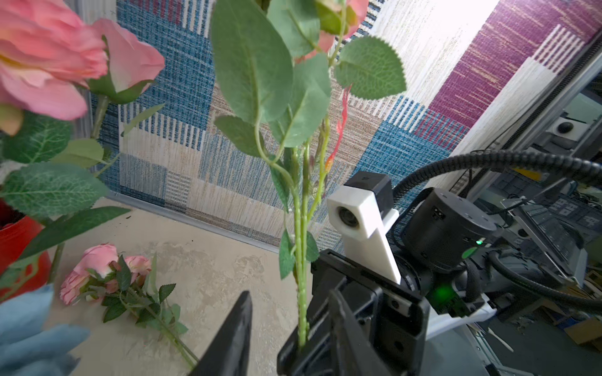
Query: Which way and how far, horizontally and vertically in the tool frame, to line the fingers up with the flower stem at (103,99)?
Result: It's 160 millimetres left and 66 millimetres up in the gripper's frame.
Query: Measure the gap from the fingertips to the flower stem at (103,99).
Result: Around 216 millimetres, I'd say.
